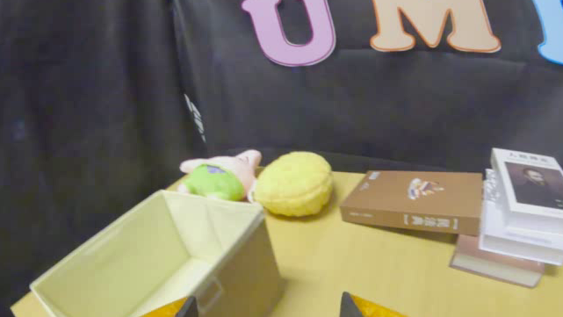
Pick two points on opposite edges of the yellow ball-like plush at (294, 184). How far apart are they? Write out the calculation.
Actual span ≈ 15.3 cm
Edge pixels: (255, 184), (332, 184)
Apparent span = 332 − 255 = 77 px
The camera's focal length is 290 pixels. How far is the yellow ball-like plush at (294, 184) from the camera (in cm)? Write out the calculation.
Distance from the camera = focal length × actual span / apparent span = 290 × 15.3 / 77 = 57.6 cm
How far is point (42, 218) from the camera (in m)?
0.585
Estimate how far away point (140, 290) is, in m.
0.406
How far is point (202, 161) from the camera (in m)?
0.730
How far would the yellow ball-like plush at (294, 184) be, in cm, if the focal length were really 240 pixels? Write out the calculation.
Distance from the camera = focal length × actual span / apparent span = 240 × 15.3 / 77 = 47.7 cm
